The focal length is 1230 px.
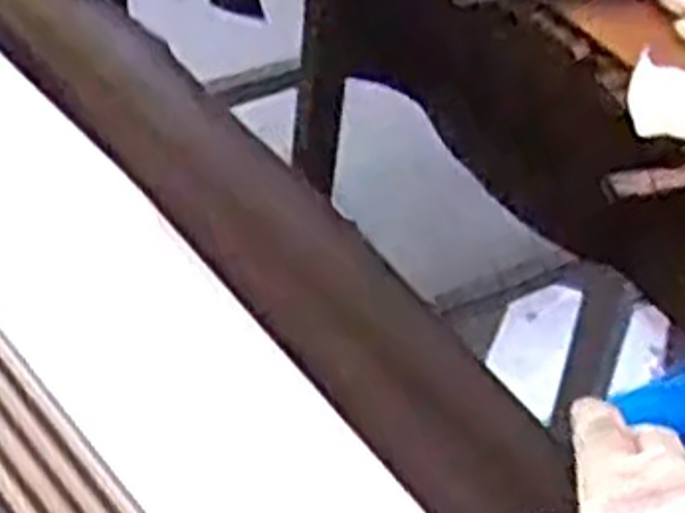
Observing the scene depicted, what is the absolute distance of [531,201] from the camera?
1.029 m

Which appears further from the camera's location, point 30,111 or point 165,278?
point 30,111

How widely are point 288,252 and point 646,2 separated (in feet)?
1.187

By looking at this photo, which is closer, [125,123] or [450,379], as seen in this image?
[450,379]

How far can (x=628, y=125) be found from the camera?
0.841 metres

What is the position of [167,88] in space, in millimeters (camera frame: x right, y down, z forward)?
(-125, -119, 873)

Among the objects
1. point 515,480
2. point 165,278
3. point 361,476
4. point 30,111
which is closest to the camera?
point 515,480

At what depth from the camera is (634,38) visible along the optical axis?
3.041 ft

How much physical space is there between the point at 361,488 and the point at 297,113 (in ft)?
1.977

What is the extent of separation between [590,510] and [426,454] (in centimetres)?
16.7

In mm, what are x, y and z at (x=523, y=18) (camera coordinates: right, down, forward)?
(142, -186, 969)

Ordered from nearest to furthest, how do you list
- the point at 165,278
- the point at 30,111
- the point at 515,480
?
1. the point at 515,480
2. the point at 165,278
3. the point at 30,111

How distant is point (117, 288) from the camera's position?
84.9 centimetres

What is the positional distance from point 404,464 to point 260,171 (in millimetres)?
217

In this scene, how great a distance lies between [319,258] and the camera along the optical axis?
0.770m

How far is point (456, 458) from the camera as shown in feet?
2.275

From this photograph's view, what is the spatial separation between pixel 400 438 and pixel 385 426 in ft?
0.048

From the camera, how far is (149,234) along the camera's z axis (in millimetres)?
876

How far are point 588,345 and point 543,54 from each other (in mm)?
343

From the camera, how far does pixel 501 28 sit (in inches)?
38.53

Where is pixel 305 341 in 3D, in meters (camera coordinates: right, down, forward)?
(-0.024, 0.055, 0.785)

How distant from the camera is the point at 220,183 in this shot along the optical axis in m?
0.822
